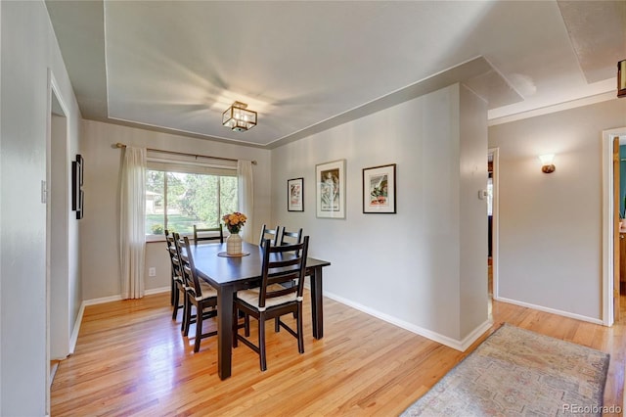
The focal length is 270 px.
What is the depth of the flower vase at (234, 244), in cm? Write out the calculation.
Endpoints: (234, 233), (234, 255)
Physical size ≈ 24.0 cm
Size in pixels = 255 − 233 = 22 px
Depth = focal length × physical size / size in pixels = 270 × 24.0 / 22 = 294.5 cm
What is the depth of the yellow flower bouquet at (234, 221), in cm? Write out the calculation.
Endpoints: (222, 219), (247, 219)
Physical size ≈ 27.8 cm
Size in pixels = 247 − 222 = 25 px
Depth = focal length × physical size / size in pixels = 270 × 27.8 / 25 = 300.2 cm
